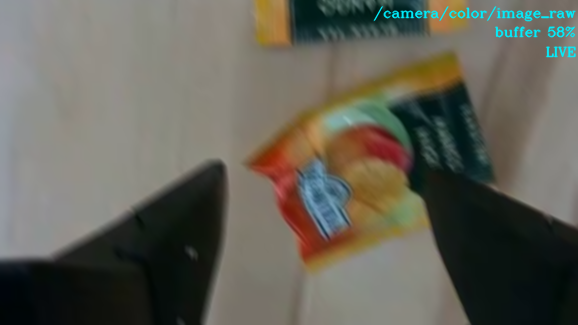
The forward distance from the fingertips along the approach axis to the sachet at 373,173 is 2.7 cm.
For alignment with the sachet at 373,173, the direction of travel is right.
